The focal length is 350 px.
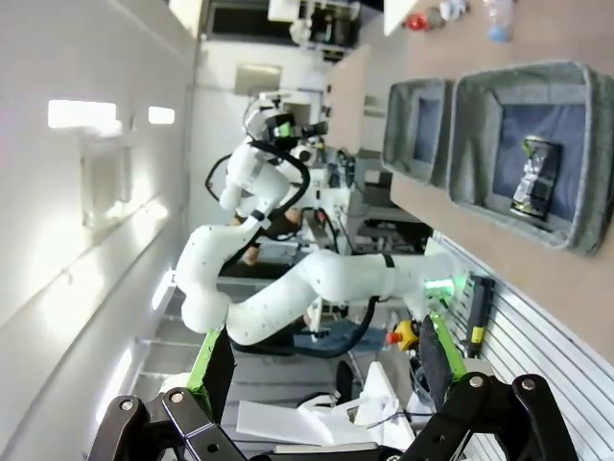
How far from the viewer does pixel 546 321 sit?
0.550 m

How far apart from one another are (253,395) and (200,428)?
12.565 feet

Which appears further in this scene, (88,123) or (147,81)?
(147,81)

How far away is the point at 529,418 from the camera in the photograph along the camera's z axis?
75 millimetres

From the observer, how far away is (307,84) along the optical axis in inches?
204.19

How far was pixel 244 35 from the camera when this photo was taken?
15.862 ft

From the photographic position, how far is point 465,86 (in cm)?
50.7

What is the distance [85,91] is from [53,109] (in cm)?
47.9

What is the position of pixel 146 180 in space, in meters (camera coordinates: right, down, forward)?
(-1.795, -0.657, 3.647)

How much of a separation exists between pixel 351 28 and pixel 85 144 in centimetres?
364.9

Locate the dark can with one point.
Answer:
[533,178]

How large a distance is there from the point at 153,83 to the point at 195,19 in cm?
198.4

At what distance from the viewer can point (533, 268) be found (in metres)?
0.446

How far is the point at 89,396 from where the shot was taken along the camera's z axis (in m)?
2.226

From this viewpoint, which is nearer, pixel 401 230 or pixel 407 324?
pixel 407 324

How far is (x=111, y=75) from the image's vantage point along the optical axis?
250.9 cm

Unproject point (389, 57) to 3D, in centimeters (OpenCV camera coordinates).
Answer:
(79.4, -171.2, 295.9)

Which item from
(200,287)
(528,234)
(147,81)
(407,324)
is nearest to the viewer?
(528,234)
